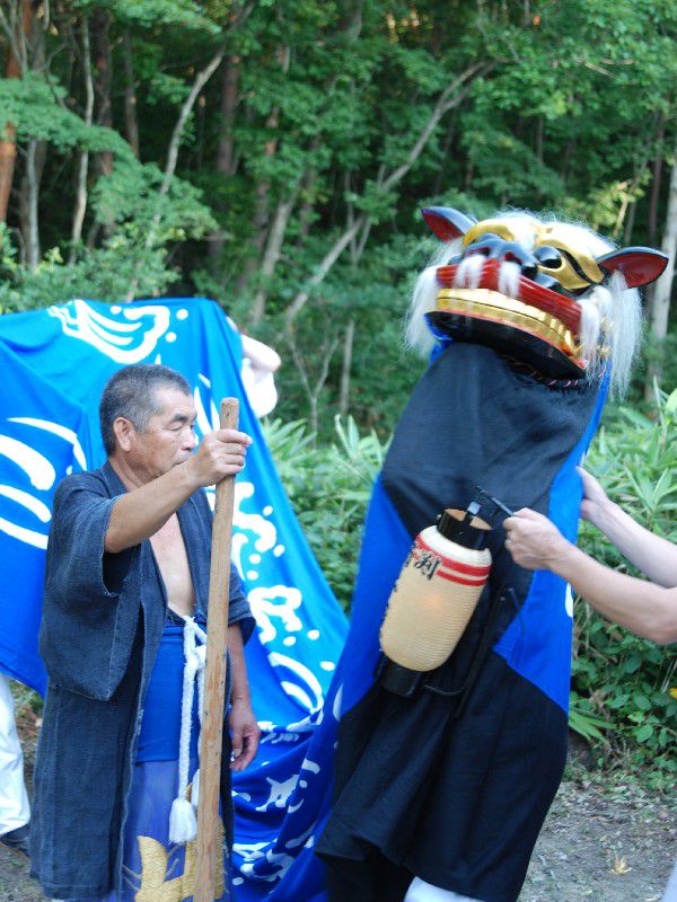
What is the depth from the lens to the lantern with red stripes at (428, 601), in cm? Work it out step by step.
Edge pixels: (470, 515), (400, 667)
Actual size across the line of sight ≈ 34.7 cm
Apparent size = sqrt((470 - 400)^2 + (667 - 515)^2) = 167 px
Focal length ≈ 1040 px
Distance from the camera = focal length * actual size / apparent size = 1040 * 34.7 / 167 = 216.1 cm
